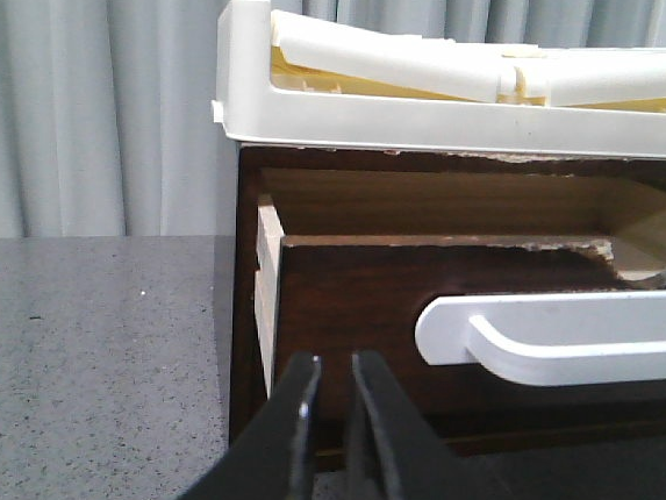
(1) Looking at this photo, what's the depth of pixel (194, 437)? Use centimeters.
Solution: 40.9 cm
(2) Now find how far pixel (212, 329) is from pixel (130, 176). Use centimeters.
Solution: 34.0 cm
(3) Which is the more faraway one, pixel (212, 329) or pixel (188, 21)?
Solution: Pixel (188, 21)
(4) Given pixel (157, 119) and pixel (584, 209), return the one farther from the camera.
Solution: Pixel (157, 119)
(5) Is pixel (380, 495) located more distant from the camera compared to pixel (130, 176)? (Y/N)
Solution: N
